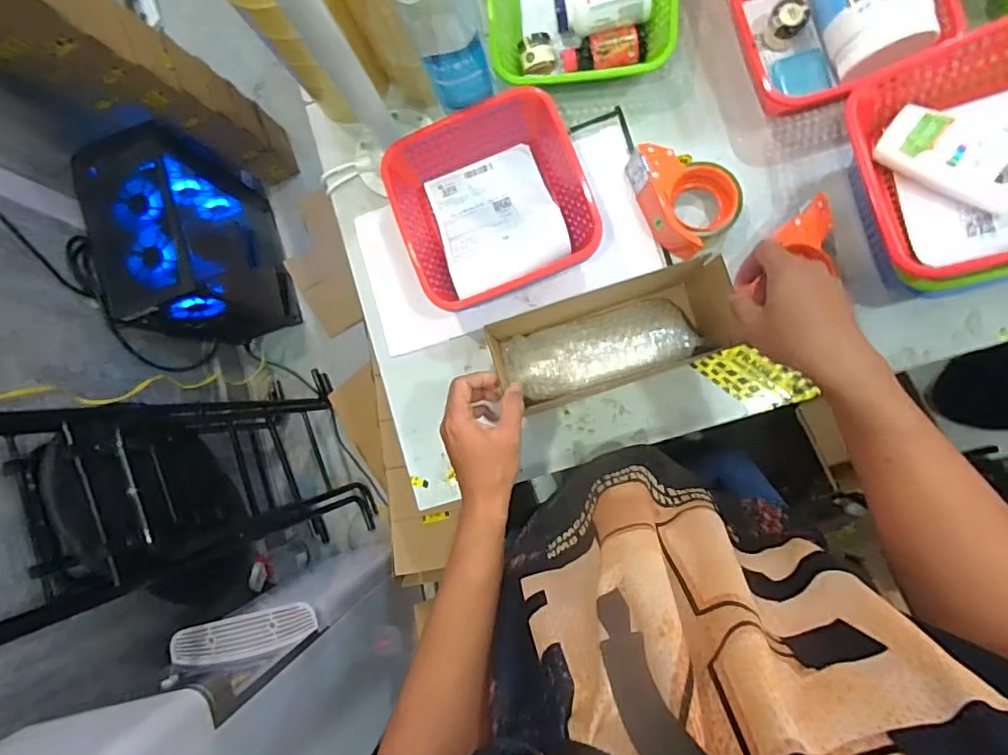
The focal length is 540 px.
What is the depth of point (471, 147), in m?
0.649
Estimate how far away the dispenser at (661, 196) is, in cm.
68.3
